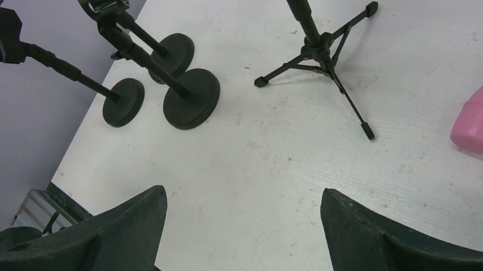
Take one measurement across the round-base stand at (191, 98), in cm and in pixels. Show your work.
True size ≈ 11.1 cm
Opposite edges: (172, 124), (212, 73)
Apparent size = sqrt((212 - 172)^2 + (124 - 73)^2) = 65 px
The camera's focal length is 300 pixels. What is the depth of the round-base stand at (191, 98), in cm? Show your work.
Distance from the camera = focal length * true size / apparent size = 300 * 11.1 / 65 = 51.2 cm
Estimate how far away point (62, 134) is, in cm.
71.4
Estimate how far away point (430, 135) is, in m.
0.328
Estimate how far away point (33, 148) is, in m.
0.674
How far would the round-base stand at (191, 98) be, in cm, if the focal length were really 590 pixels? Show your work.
Distance from the camera = focal length * true size / apparent size = 590 * 11.1 / 65 = 100.8 cm
